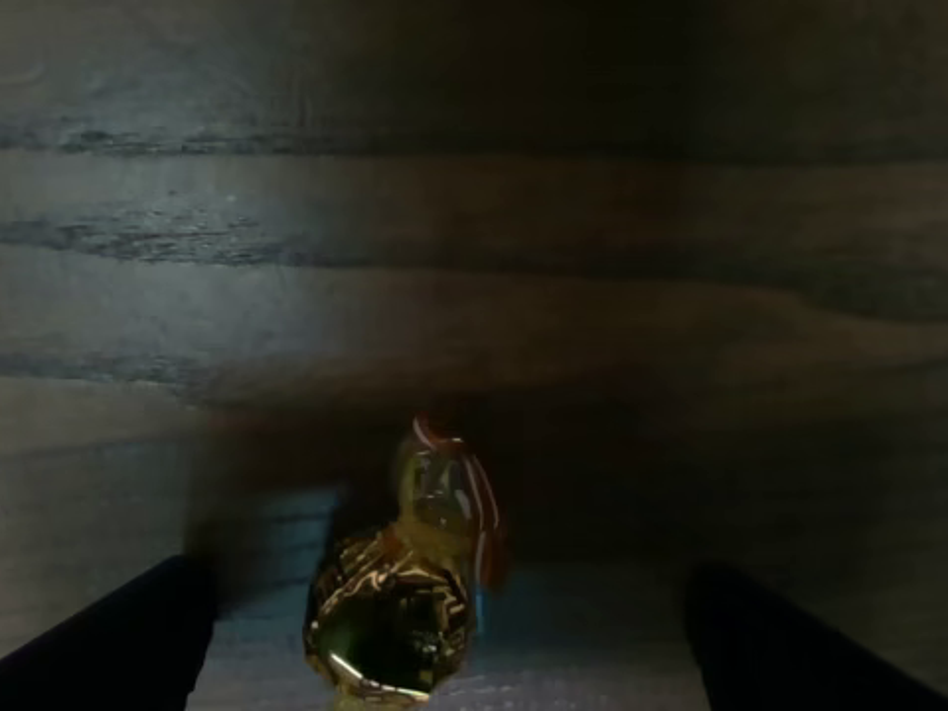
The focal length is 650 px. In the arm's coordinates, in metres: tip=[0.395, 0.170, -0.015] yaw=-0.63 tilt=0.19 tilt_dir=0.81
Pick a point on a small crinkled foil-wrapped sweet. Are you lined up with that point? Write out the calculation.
Small crinkled foil-wrapped sweet: at (405, 575)
Going straight down, the gripper lands at: (458, 560)
Error right in the image ≈ -0.008 m
Error up in the image ≈ 0.007 m (measured in the arm's xy plane; from this camera angle, the point appears below the landing spot)
Image right, in the arm's axes = (cos(yaw), sin(yaw)) = (cos(-0.63), sin(-0.63)) = (0.808, -0.589)
Image up, in the arm's axes = (-sin(yaw), cos(yaw)) = (0.589, 0.808)
Move = error right × image right + error up × image up = -0.008 × (0.808, -0.589) + 0.007 × (0.589, 0.808) = (-0.002, 0.010) m
New position = tip + move = (0.395, 0.170) + (-0.002, 0.010) = (0.393, 0.180) m
Distance to move = √((-0.002)² + 0.010²) = 0.010 m
Lined up (within 0.02 m)? 0.010 < 0.02, so yes
